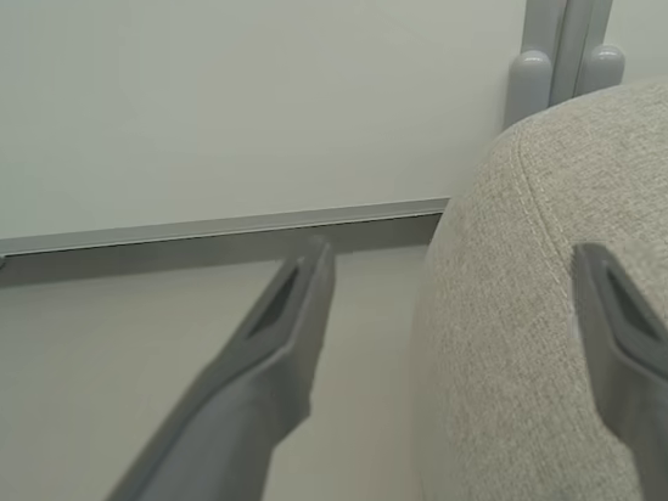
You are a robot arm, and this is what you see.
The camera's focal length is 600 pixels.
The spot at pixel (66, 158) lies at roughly 52.0 centimeters from the camera.
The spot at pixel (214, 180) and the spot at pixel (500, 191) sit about 36.3 centimeters from each other.
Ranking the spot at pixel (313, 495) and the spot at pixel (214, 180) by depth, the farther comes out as the spot at pixel (214, 180).
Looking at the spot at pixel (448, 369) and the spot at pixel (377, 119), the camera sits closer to the spot at pixel (448, 369).
